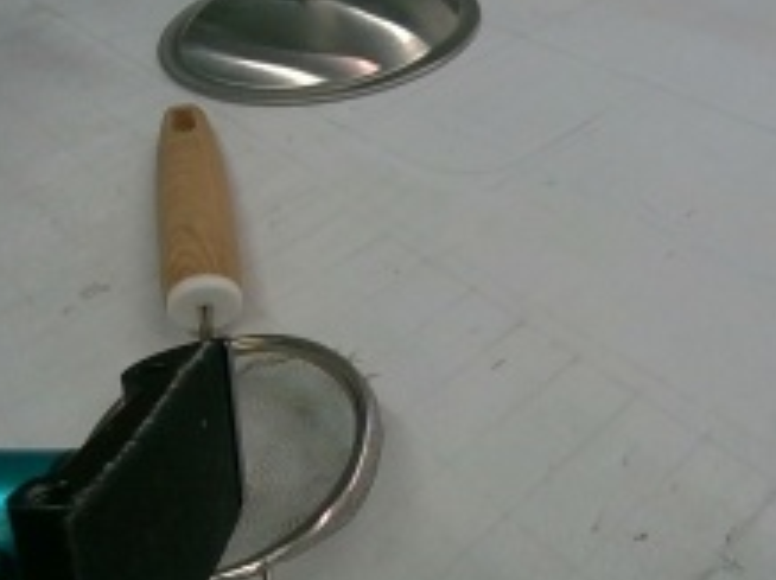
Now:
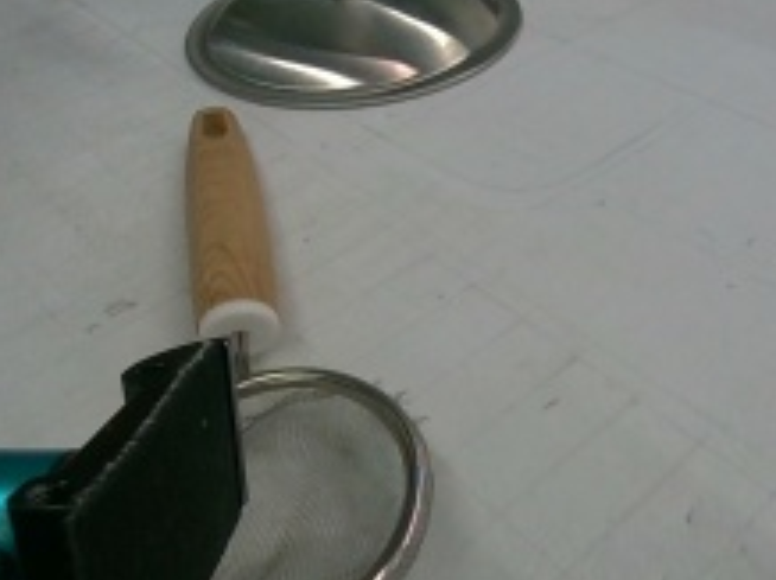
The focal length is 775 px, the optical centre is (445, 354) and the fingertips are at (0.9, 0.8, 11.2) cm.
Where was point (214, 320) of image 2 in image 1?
[180, 294]
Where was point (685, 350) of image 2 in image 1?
[625, 313]
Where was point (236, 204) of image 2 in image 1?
[203, 191]
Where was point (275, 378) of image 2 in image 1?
[238, 344]
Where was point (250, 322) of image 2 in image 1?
[215, 295]
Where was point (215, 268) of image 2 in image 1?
[181, 247]
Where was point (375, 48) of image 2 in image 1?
[339, 46]
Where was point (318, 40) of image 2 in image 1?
[284, 41]
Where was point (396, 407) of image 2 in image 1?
[350, 367]
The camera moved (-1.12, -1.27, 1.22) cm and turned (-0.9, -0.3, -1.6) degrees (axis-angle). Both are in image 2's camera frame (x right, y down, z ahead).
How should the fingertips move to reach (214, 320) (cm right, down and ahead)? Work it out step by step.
In image 1: (180, 294)
Lens distortion: small
Corrected for the turn = (180, 294) rotated by (0.9, 0.3, 1.6) degrees = (186, 275)
Shift in y = 275 - 320 = -45 px
Pixels from centre = 275 - 354 = -79 px
Depth = (focal length × move down - pixels from centre × move ahead) / shift = (775 × (-1.27) - (-79) × 1.22) / (-45) = (-984.25 - (-96.38)) / (-45) = -887.87 / (-45) = 19.7 cm
Right of the camera = (x - centre x) × depth / focal length = (214 - 445) × 19.7 / 775 = -5.9 cm
Down from the camera = (y - centre y) × depth / focal length = (320 - 354) × 19.7 / 775 = -0.9 cm
Offset = (right, down, depth) - fingertips = (-5.9, -0.9, 19.7) - (0.9, 0.8, 11.2) = (-6.8, -1.7, 8.5) cm
Between the fingers? no
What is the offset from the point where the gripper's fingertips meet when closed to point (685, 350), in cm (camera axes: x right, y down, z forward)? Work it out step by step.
In image 1: (625, 313)
Lens distortion: small
Corrected for the turn = (625, 313) rotated by (0.9, 0.3, 1.6) degrees = (631, 306)
Shift in x = 631 - 685 = -54 px
Pixels from centre = 631 - 445 = 186 px
Depth = (focal length × move right - pixels from centre × move ahead) / shift = (775 × (-1.12) - 186 × 1.22) / (-54) = (-868 - 226.92) / (-54) = -1094.92 / (-54) = 20.3 cm
Right of the camera = (x - centre x) × depth / focal length = (685 - 445) × 20.3 / 775 = 6.3 cm
Down from the camera = (y - centre y) × depth / focal length = (350 - 354) × 20.3 / 775 = -0.1 cm
Offset = (right, down, depth) - fingertips = (6.3, -0.1, 20.3) - (0.9, 0.8, 11.2) = (5.4, -0.9, 9.1) cm
Between the fingers? no
